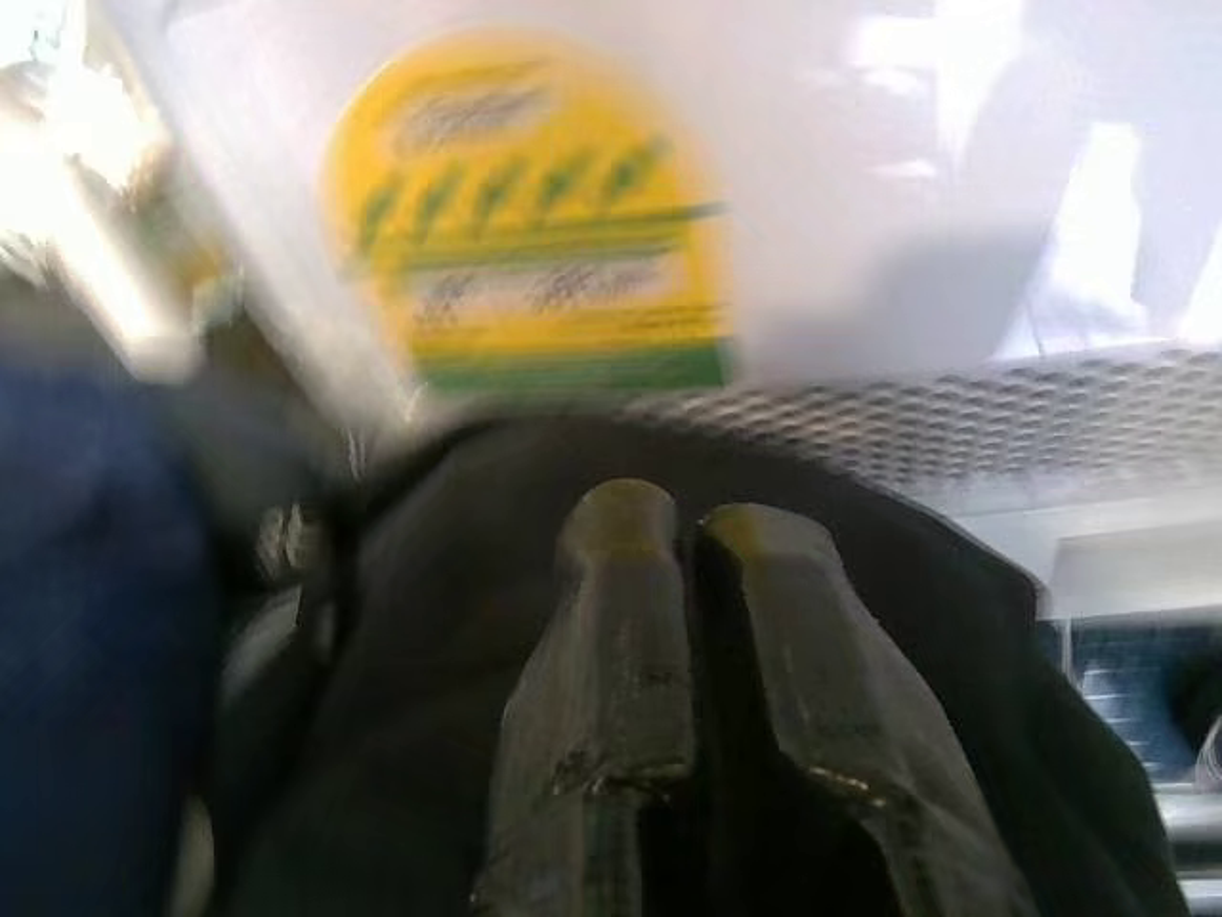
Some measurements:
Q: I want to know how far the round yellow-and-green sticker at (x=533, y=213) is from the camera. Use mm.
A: 141 millimeters
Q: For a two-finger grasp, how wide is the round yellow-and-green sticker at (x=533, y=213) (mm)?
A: 74 millimeters
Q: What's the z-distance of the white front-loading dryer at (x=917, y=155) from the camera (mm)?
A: 126 millimeters
